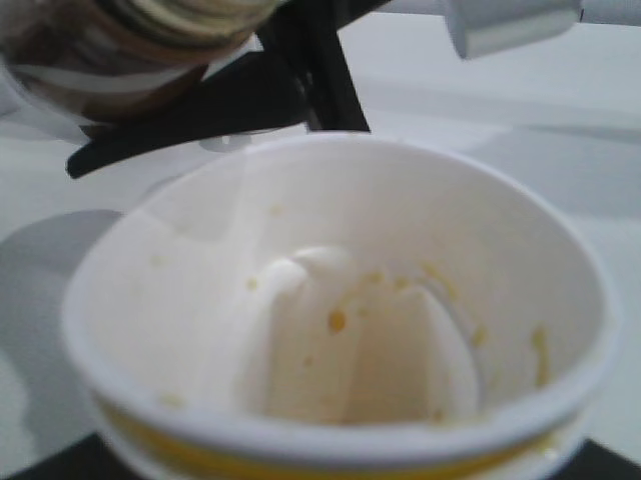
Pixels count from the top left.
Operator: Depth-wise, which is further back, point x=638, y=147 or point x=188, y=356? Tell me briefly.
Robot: For point x=638, y=147 versus point x=188, y=356, the deeper object is point x=638, y=147.
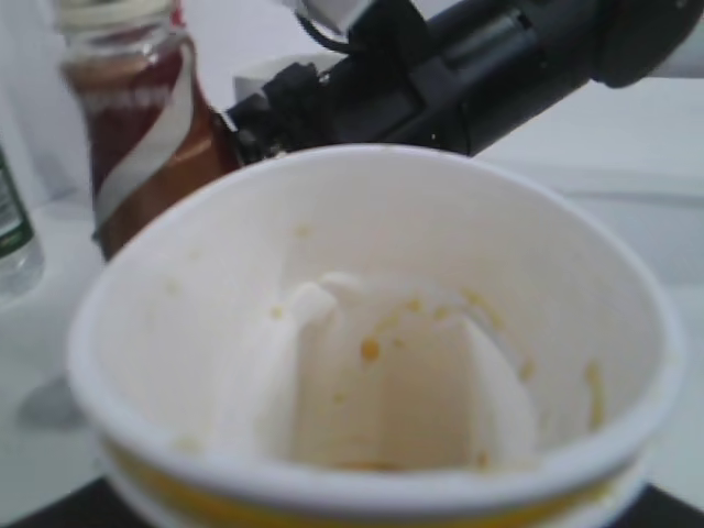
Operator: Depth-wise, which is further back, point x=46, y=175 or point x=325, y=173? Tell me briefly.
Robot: For point x=46, y=175 versus point x=325, y=173, the deeper object is point x=46, y=175.
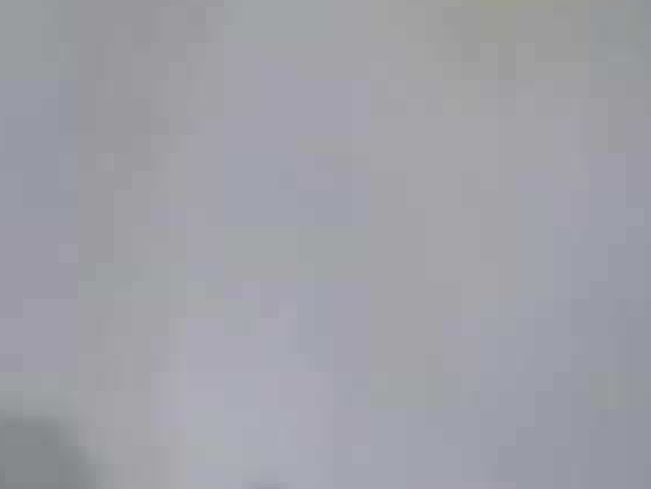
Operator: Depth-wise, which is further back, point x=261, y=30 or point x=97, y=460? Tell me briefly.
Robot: For point x=261, y=30 versus point x=97, y=460, the deeper object is point x=261, y=30.
